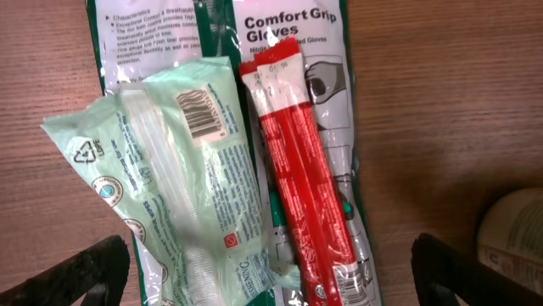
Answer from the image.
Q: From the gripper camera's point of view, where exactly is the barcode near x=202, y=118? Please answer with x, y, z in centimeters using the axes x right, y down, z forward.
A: -3.1, -1.6, 12.3
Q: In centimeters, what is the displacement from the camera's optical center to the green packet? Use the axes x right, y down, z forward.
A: -5.2, -0.3, 12.1
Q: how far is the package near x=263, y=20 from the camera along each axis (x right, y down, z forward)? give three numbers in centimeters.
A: -0.5, -6.9, 14.3
